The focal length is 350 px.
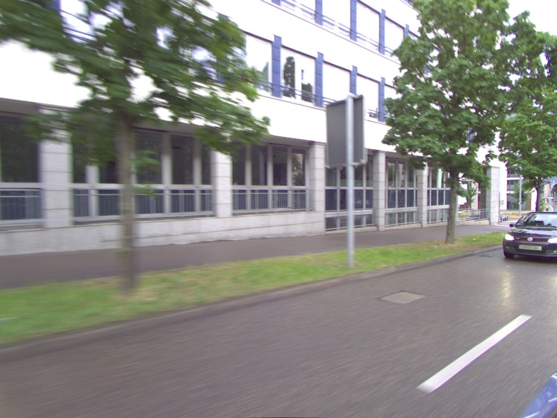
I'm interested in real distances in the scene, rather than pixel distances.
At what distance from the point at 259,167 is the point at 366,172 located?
795 cm

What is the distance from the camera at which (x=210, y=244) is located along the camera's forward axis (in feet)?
36.8

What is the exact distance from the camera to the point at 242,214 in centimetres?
1281

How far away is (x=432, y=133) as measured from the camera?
37.2 ft

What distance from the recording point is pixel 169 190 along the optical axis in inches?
517

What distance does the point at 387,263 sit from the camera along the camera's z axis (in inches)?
333

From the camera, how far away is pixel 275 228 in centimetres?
1390

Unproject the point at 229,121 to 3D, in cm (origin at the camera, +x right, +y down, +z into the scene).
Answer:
(-75, -128, 523)

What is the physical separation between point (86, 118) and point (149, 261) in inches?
137

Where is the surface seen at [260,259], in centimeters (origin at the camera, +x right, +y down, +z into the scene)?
(-43, 117, 839)

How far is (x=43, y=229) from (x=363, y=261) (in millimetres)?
8169

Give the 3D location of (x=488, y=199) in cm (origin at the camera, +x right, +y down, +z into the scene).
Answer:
(1938, -84, 3151)

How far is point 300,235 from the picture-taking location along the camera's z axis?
1483cm

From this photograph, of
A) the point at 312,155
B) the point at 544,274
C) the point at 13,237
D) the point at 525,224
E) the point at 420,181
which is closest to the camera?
the point at 544,274

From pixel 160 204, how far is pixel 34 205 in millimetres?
3784

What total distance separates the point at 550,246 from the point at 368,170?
14829mm

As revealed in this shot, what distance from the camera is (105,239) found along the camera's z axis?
388 inches

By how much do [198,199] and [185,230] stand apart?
3.55 ft

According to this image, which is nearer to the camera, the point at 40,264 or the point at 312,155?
the point at 40,264

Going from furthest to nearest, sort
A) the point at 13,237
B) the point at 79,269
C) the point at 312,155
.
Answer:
the point at 312,155 > the point at 13,237 > the point at 79,269

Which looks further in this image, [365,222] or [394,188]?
[394,188]

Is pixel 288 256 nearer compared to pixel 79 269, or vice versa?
pixel 79 269

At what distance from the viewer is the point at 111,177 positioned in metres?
16.8
